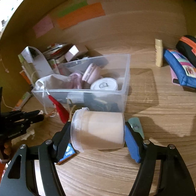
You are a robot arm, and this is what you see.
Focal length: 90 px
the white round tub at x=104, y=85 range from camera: 21.5 cm
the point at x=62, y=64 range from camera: 32.2 cm
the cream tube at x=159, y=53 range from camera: 23.4 cm
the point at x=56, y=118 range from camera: 22.6 cm
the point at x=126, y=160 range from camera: 11.6 cm
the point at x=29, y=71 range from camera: 34.2 cm
